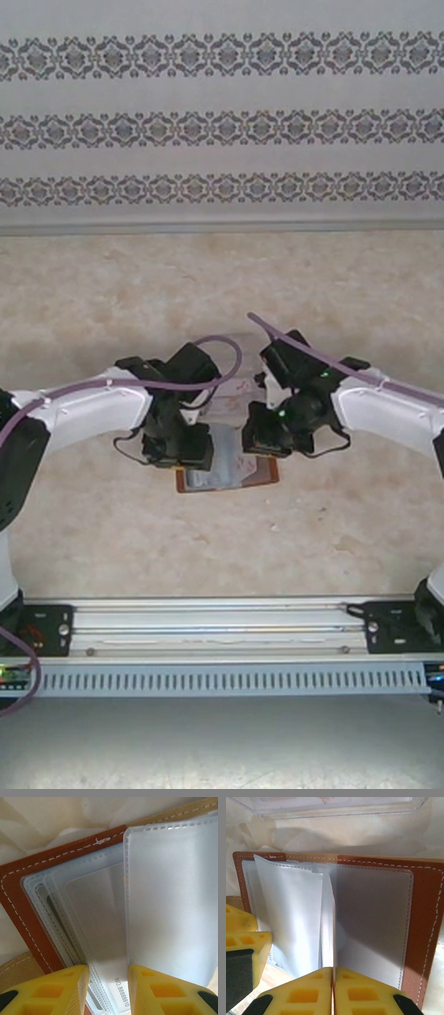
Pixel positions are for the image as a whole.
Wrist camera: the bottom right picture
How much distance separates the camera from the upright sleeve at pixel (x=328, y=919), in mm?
116
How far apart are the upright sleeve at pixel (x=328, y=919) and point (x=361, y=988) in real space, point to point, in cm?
5.4
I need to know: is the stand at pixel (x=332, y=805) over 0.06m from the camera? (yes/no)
yes
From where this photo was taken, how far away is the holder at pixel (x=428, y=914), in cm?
9.1
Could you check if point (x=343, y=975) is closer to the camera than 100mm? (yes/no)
yes
